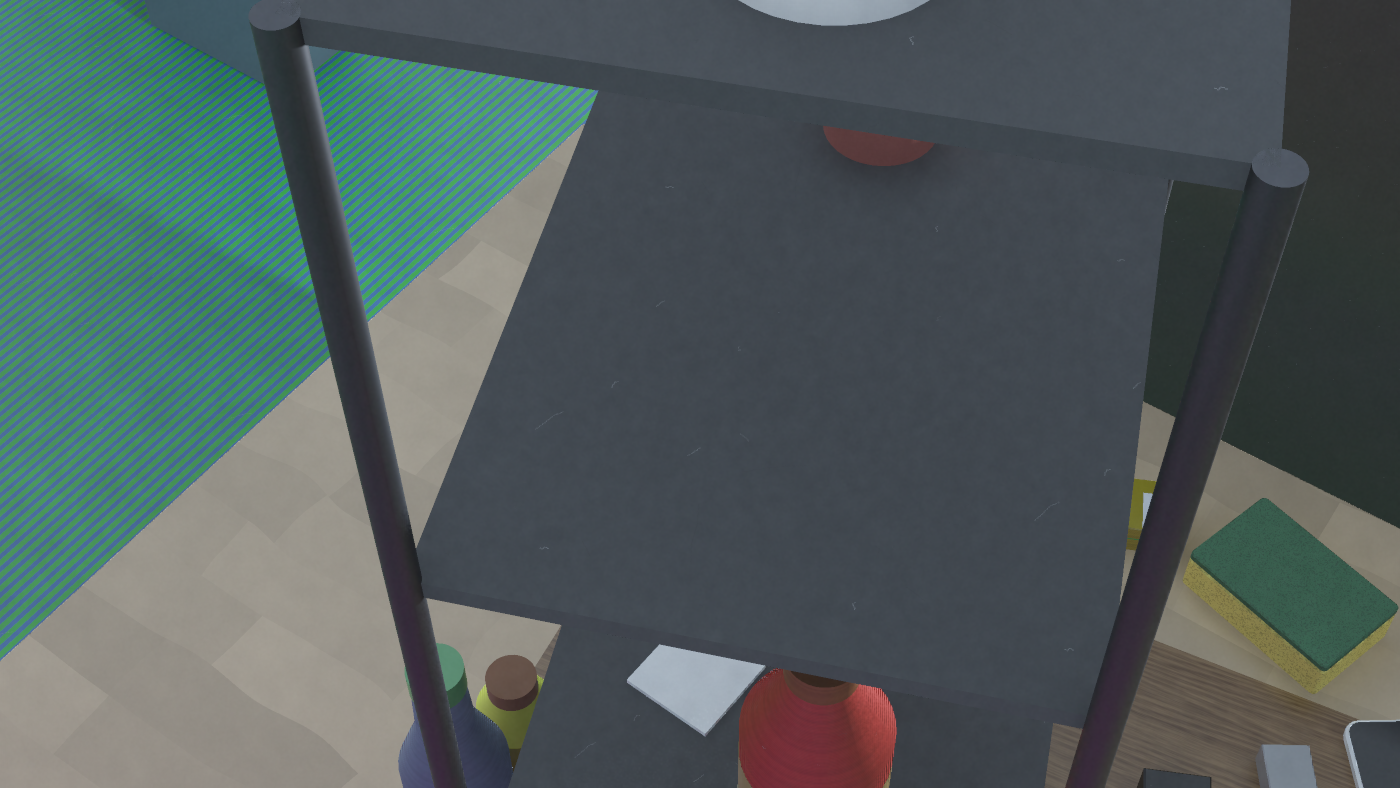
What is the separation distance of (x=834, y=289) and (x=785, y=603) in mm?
147

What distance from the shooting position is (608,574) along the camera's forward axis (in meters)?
0.67

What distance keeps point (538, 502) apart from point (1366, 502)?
100.3 cm

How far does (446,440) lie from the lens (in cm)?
134.8

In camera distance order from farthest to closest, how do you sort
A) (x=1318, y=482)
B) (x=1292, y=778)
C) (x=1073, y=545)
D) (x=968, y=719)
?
1. (x=1318, y=482)
2. (x=1292, y=778)
3. (x=968, y=719)
4. (x=1073, y=545)

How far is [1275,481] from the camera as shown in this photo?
1.32m

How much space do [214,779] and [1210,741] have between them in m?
0.62

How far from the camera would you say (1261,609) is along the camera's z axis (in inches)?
47.80

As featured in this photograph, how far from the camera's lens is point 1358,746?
1182mm

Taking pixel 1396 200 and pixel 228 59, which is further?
pixel 228 59

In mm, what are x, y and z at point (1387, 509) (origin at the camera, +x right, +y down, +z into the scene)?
(536, 90, 1493)

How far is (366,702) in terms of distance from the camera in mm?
1215

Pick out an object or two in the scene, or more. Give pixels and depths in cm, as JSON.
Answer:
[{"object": "sponge", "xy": [1289, 594], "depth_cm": 122.1}]

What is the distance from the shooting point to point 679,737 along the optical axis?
0.91m

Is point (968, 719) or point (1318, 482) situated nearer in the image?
point (968, 719)

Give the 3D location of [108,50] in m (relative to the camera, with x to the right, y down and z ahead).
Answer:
(-0.808, -0.469, 2.616)

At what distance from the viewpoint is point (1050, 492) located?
68.6 cm

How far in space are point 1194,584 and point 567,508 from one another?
2.258ft
